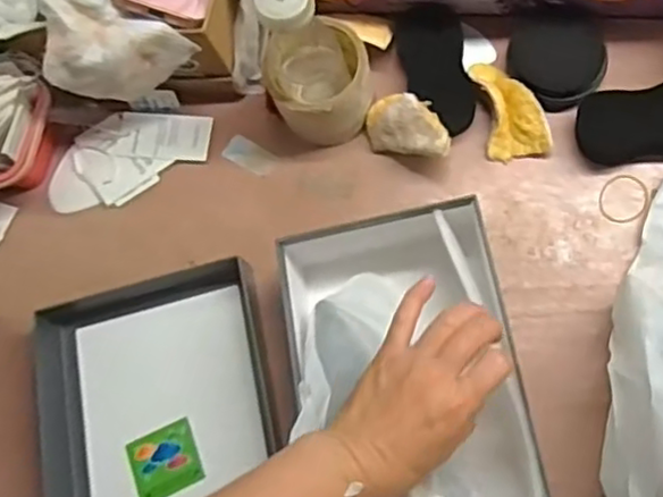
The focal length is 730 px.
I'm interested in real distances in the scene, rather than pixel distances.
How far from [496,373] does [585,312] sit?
0.620 ft

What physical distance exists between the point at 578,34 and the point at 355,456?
42.6cm

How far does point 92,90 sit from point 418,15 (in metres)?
0.288

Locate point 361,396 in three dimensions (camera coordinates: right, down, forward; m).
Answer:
(0.024, 0.090, 0.485)

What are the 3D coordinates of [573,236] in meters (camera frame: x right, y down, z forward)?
(0.216, -0.010, 0.621)

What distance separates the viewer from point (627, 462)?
479 mm

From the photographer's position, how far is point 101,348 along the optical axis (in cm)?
67.3

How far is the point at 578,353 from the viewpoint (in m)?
0.606

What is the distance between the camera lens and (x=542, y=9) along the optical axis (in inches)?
25.54

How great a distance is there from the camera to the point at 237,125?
700 millimetres

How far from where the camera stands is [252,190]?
68.3 cm

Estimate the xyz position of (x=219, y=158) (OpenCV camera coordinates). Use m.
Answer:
(-0.094, -0.086, 0.694)

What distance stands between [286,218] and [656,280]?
32.4cm

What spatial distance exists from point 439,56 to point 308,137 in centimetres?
14.6

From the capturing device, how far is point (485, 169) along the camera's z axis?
0.648m

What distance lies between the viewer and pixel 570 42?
63.8cm

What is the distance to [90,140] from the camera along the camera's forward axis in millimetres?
719

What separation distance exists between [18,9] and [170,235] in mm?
219
